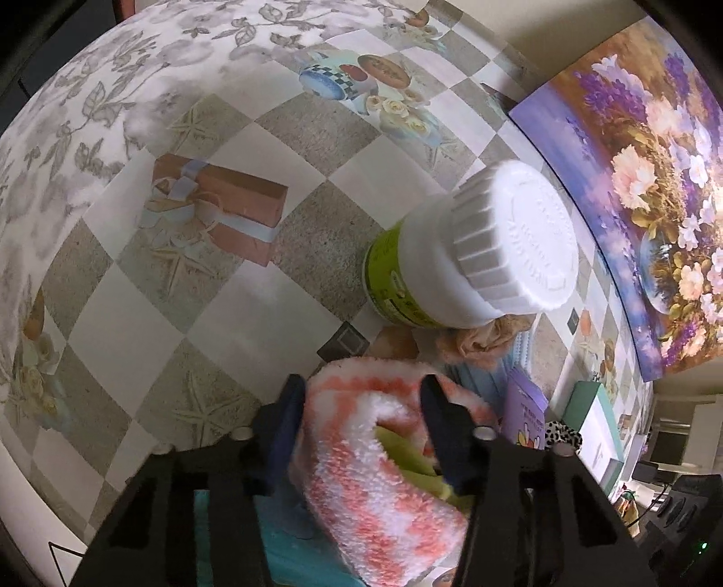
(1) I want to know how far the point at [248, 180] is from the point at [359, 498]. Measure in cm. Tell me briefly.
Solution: Around 16.4 cm, point to point.
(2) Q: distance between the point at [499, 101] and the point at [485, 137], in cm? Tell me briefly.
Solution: Approximately 10.0 cm.
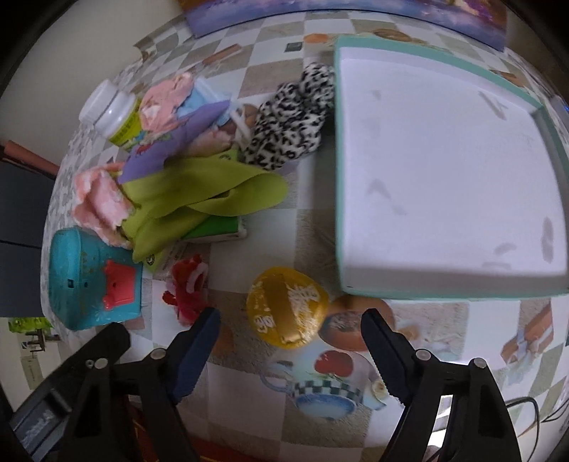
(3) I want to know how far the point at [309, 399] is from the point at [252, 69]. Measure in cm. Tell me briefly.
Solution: Around 32.5 cm, point to point.
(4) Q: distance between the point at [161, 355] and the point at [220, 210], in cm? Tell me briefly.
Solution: Approximately 9.0 cm.
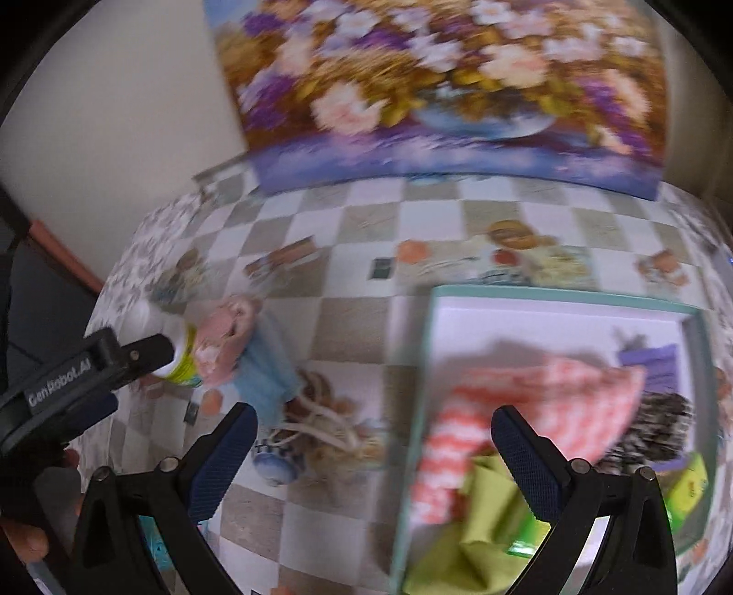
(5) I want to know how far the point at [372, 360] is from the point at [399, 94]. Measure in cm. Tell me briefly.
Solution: Around 28.8 cm, point to point.
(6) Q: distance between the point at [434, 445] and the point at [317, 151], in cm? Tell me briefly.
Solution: Approximately 34.6 cm.
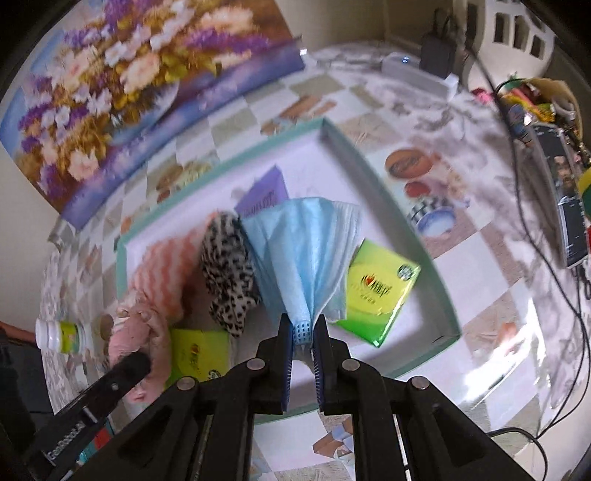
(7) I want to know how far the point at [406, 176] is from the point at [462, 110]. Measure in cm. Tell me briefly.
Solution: Around 17.2 cm, point to point.
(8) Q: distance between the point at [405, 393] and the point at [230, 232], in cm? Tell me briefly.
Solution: Approximately 12.7 cm.
